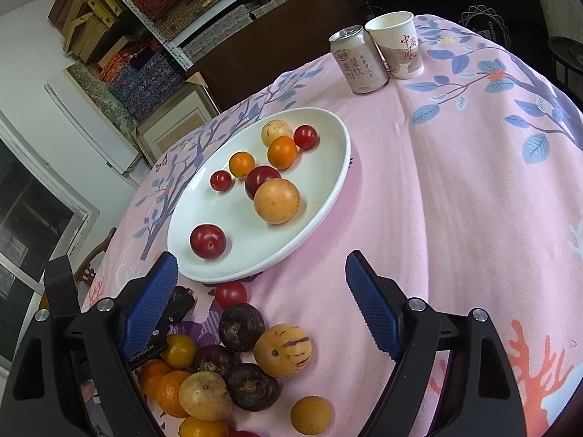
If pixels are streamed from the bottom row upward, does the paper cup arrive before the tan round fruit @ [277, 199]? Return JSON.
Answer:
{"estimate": "no"}
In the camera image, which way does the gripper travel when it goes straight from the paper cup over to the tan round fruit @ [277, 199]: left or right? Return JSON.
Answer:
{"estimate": "left"}
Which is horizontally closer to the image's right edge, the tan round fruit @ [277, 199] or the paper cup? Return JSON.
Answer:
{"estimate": "the paper cup"}
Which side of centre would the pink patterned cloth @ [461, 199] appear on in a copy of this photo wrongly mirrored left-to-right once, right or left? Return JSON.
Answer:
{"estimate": "left"}
